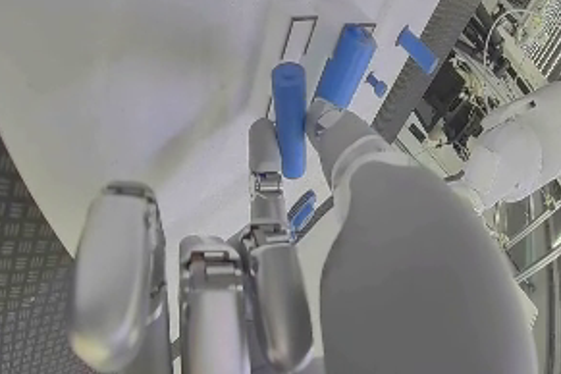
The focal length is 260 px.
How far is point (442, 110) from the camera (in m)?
1.590
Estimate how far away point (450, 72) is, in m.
1.512
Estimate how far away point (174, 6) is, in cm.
7.1
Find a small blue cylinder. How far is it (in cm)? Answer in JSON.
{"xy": [351, 54], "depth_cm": 13.1}
